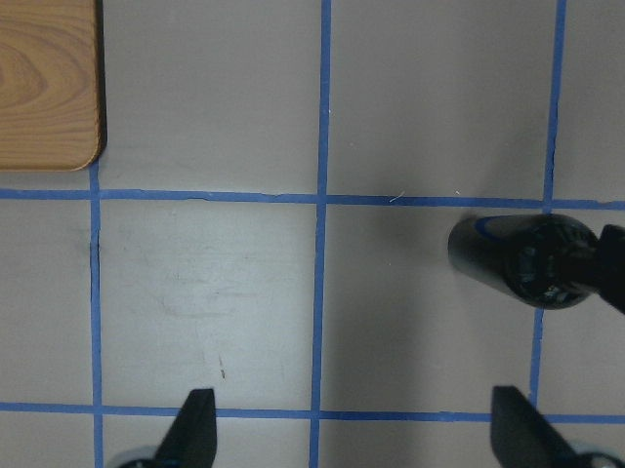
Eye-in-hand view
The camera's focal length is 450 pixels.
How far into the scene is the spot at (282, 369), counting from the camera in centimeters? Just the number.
49.7

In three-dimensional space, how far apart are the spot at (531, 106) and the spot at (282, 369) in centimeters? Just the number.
38.7

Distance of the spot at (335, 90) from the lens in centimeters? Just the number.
47.2

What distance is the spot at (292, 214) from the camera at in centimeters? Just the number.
48.3

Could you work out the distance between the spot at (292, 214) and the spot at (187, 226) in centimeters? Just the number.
11.4

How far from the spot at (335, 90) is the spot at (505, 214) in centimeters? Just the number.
22.3

